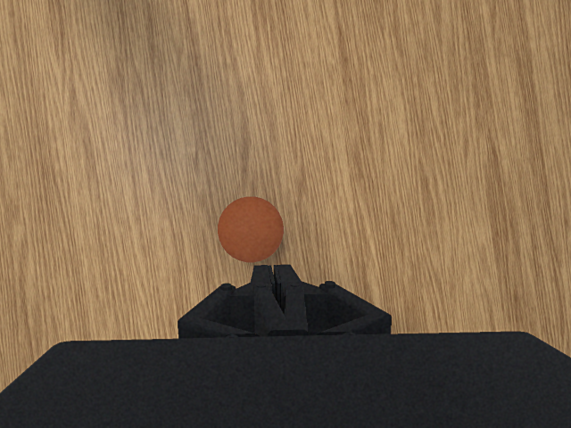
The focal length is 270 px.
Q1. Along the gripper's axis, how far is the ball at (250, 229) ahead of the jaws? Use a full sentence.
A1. Looking down the gripper's axis, the fingertips are behind the ball at (250, 229) by 5.5 centimeters.

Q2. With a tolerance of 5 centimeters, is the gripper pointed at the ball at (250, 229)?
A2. yes

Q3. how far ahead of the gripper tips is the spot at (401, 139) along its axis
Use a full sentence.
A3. The spot at (401, 139) lies ahead of the gripper tips, along the gripper axis, by 12.9 centimeters.

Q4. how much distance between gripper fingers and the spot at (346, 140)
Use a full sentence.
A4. Measured from the fingertips, the spot at (346, 140) is 17.4 centimeters away.

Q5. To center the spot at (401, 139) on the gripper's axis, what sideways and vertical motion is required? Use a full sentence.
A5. To point right at the spot at (401, 139), I need to shift 13.4 centimeters to the right and 9.0 centimeters up.

